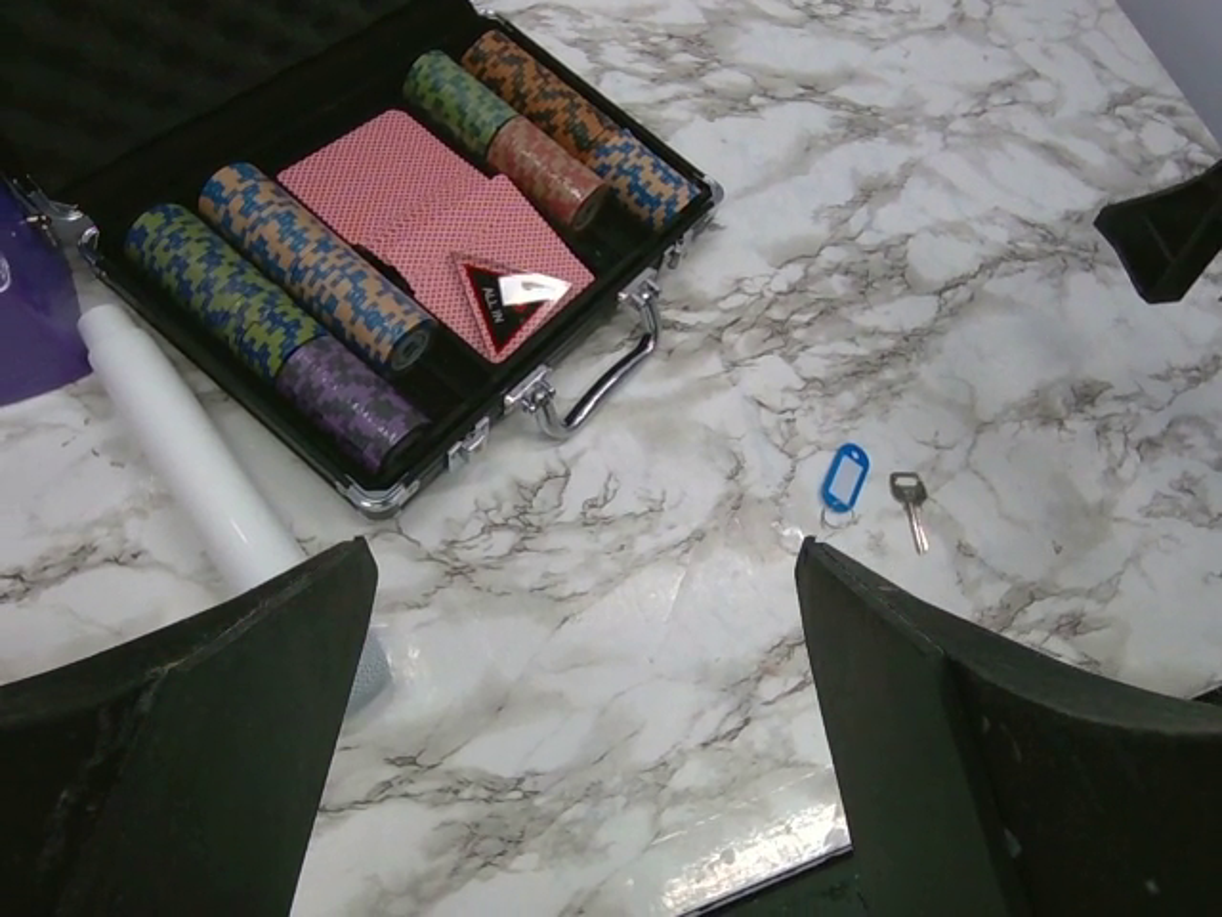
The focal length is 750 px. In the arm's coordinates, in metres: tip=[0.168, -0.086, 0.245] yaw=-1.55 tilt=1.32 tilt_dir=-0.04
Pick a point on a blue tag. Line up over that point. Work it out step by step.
Blue tag: pixel (850, 467)
Going straight down, the gripper lands at: (492, 710)
Error right in the picture: about 0.207 m
Error up in the picture: about 0.146 m
Picture right, in the arm's axes = (cos(yaw), sin(yaw)) = (cos(-1.55), sin(-1.55)) = (0.021, -1.000)
Picture up, in the arm's axes = (-sin(yaw), cos(yaw)) = (1.000, 0.021)
Move = error right * picture right + error up * picture up = 0.207 * (0.021, -1.000) + 0.146 * (1.000, 0.021) = (0.150, -0.204) m
Target = tip + move = (0.168, -0.086) + (0.150, -0.204) = (0.318, -0.290) m
Length of the move = sqrt(0.150^2 + (-0.204)^2) = 0.253 m
Already lined up (within 0.02 m)? 0.253 >= 0.02, so no
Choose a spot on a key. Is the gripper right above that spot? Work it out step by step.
Key: pixel (909, 491)
Going straight down, the gripper lands at: (492, 710)
Error right in the picture: about 0.248 m
Error up in the picture: about 0.134 m
Picture right, in the arm's axes = (cos(yaw), sin(yaw)) = (cos(-1.55), sin(-1.55)) = (0.021, -1.000)
Picture up, in the arm's axes = (-sin(yaw), cos(yaw)) = (1.000, 0.021)
Move = error right * picture right + error up * picture up = 0.248 * (0.021, -1.000) + 0.134 * (1.000, 0.021) = (0.139, -0.245) m
Target = tip + move = (0.168, -0.086) + (0.139, -0.245) = (0.307, -0.331) m
Length of the move = sqrt(0.139^2 + (-0.245)^2) = 0.282 m
Lined up (within 0.02 m)? 0.282 >= 0.02, so no
